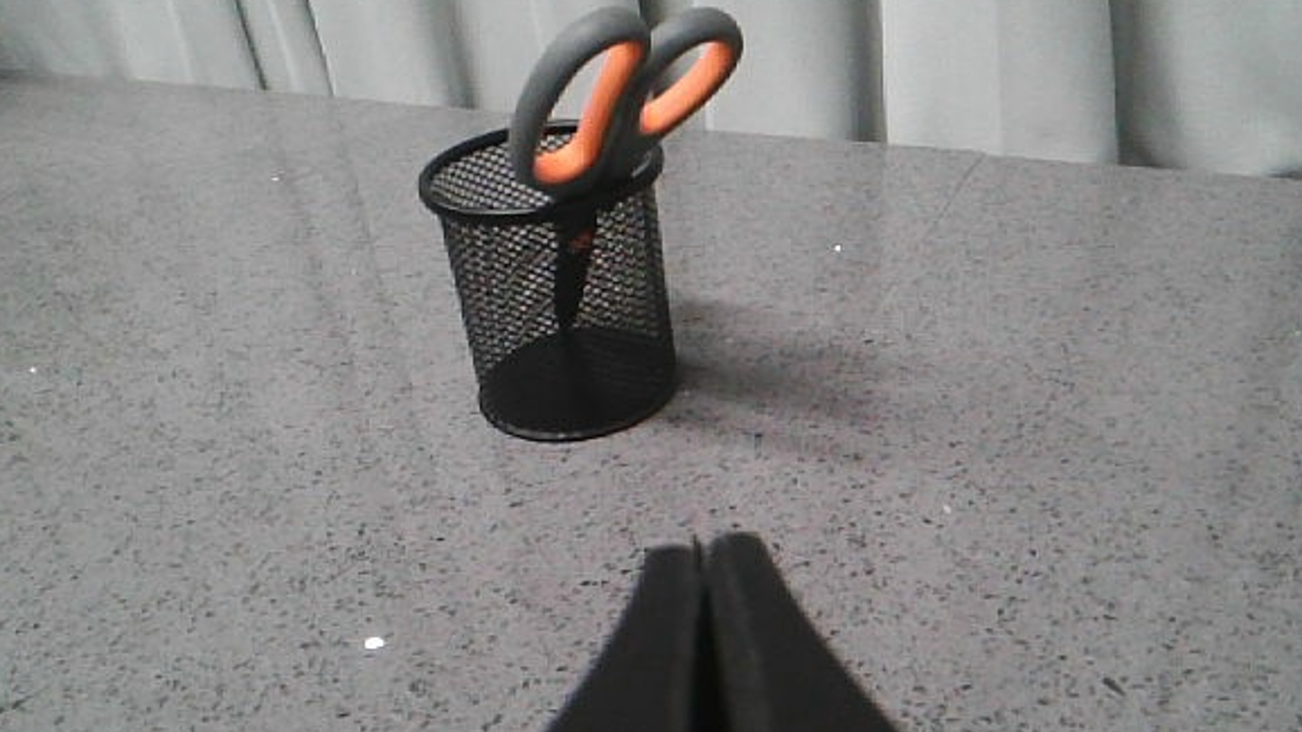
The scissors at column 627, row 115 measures 3.0 inches across.
